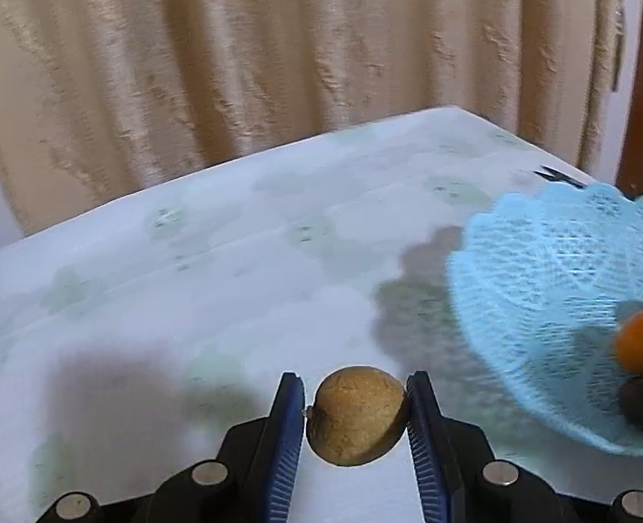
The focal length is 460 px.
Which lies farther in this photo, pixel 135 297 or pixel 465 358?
pixel 135 297

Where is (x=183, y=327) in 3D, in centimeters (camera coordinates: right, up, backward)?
(-9.7, -4.6, -31.2)

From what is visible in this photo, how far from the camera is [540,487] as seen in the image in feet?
0.227

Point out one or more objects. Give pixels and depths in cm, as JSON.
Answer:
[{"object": "blue basket", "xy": [555, 254], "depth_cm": 29.3}, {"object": "bench", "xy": [180, 299], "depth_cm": 33.4}, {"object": "brown fruit", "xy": [358, 415], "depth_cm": 10.7}]

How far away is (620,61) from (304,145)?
1087 millimetres

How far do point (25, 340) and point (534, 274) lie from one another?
15.62 inches

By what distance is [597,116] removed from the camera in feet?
2.795

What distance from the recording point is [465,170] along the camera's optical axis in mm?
429

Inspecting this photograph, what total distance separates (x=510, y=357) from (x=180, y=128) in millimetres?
614

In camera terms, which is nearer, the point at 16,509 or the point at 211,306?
the point at 16,509

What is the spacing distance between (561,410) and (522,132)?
811 millimetres

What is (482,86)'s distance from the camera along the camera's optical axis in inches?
31.31

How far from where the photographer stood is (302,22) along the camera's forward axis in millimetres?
600

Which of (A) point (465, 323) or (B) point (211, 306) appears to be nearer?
(A) point (465, 323)

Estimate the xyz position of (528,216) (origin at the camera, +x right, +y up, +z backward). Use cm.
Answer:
(14.1, 3.1, -29.2)

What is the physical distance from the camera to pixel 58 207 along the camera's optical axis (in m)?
0.619

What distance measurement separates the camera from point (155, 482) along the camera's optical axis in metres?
0.221

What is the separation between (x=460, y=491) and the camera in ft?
0.236
